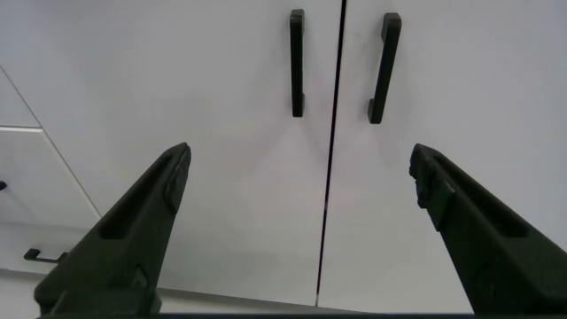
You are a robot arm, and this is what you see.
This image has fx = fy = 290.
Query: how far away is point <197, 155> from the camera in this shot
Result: around 14.5 inches
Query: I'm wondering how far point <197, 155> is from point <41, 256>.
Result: around 22.8 inches
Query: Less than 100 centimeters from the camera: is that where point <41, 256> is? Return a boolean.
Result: true
